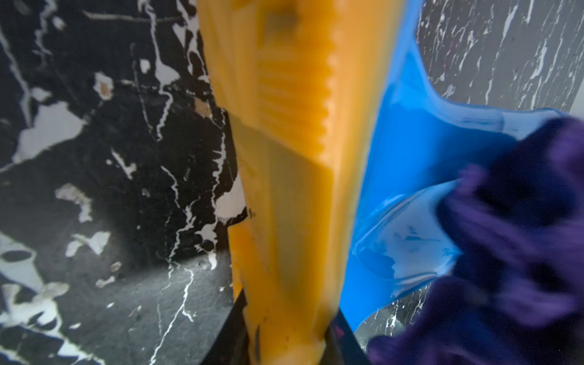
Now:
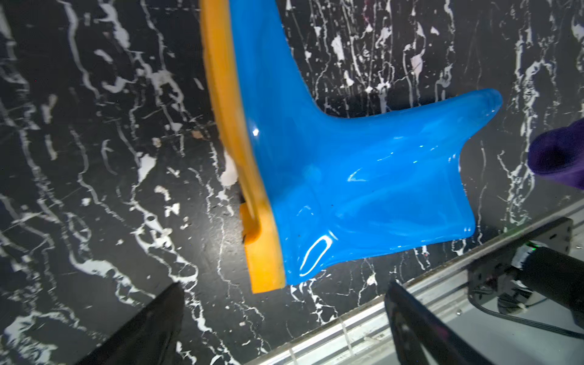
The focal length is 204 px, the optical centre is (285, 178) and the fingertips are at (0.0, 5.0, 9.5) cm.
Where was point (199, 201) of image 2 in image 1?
[161, 235]
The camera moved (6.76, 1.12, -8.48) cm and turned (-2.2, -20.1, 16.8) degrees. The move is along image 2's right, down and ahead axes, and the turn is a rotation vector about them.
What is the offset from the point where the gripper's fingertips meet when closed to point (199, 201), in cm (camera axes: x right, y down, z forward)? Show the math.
Match in image 1: (161, 235)
Lens distortion: small
Corrected for the turn = (161, 235) rotated by (2.2, 20.1, -16.8) degrees = (262, 240)
Shift in x = 262 - 199 = 63 px
Pixels from centre = 262 - 285 = -23 px
Depth = (focal length × move right - pixels from centre × move ahead) / shift = (204 × 6.76 - (-23) × (-8.48)) / 63 = (1379.04 - 195.04) / 63 = 1184 / 63 = 18.8 cm
Right of the camera ≈ -7.8 cm
Down from the camera ≈ 1.9 cm
From the fingertips = (right, down, depth) - fingertips = (-7.8, 1.9, 18.8) - (0.0, 5.0, 9.5) = (-7.8, -3.1, 9.3) cm
If I closed now, would that point be between the fingertips? no
